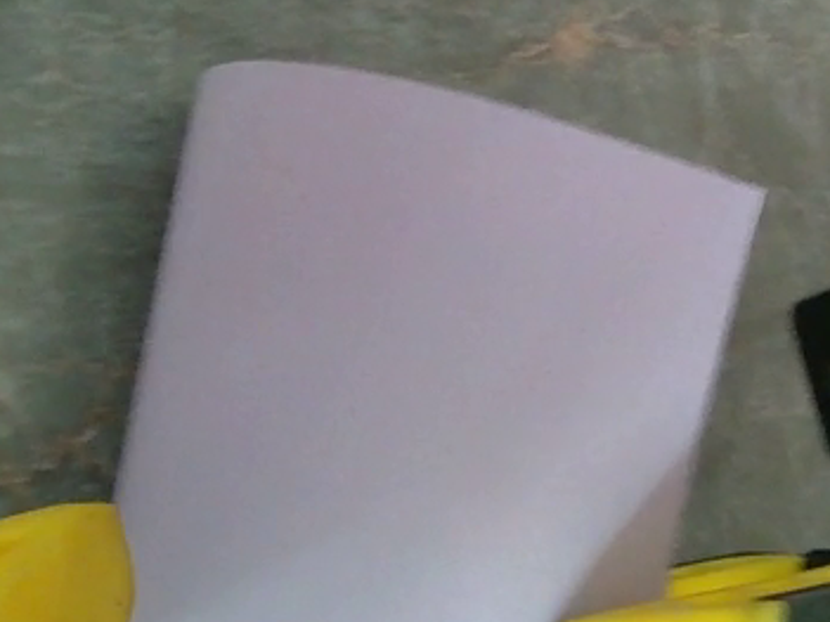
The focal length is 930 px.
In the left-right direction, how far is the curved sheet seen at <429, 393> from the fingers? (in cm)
1.4 cm to the left.
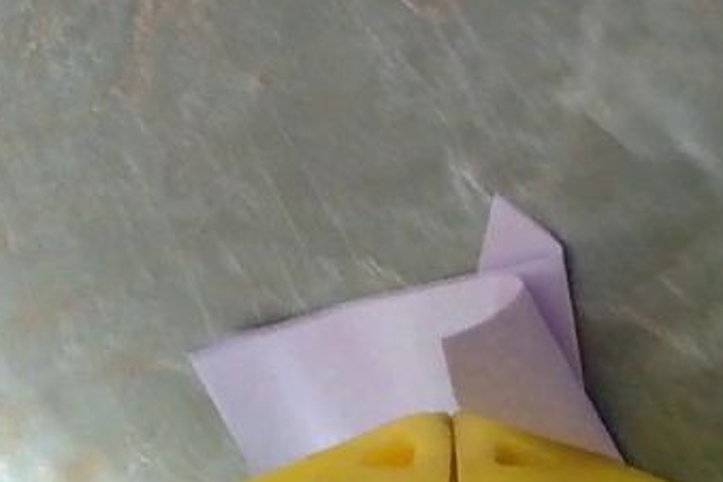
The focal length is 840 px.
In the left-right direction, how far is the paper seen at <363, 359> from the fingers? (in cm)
1.2 cm to the left.
